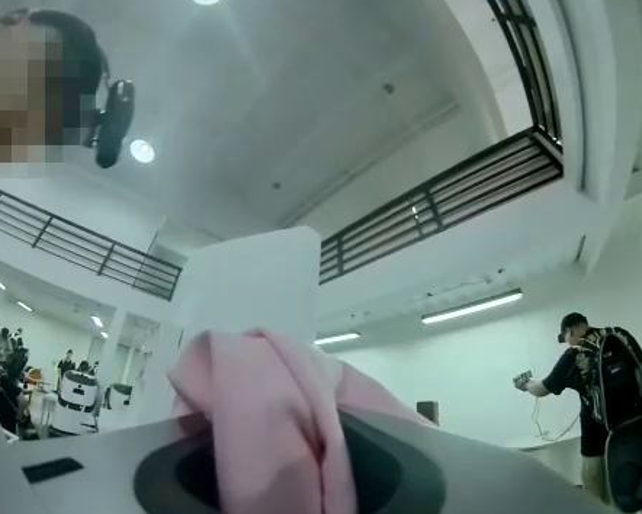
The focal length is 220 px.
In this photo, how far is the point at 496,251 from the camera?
1.900m

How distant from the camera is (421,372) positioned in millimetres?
2769

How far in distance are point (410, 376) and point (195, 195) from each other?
22.259 ft

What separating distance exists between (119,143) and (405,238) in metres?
2.885

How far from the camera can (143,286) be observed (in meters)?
3.996

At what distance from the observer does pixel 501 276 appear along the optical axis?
232.5cm

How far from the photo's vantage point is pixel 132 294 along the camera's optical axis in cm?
335.0

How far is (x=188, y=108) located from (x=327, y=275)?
15.545 ft

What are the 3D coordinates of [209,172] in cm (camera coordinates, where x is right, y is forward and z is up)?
(-286.4, 533.1, 233.7)

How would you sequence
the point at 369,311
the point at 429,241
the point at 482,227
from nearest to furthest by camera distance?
the point at 482,227 < the point at 429,241 < the point at 369,311

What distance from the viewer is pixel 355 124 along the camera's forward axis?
453.4cm

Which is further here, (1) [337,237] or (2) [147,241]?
(2) [147,241]

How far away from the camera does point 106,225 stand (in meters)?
4.281

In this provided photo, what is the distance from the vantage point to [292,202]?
6.297m

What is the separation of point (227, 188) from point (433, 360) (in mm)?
6186

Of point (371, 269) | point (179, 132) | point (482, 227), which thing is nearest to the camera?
point (482, 227)

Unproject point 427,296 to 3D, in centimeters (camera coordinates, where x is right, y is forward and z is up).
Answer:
(150.8, 293.7, -52.4)

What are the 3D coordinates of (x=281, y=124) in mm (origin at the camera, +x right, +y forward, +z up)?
(-807, 4522, 2931)

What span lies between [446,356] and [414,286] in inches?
47.03

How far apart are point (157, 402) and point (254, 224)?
5.770 m

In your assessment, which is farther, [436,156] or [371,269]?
[436,156]

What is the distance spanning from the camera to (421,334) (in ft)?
10.100
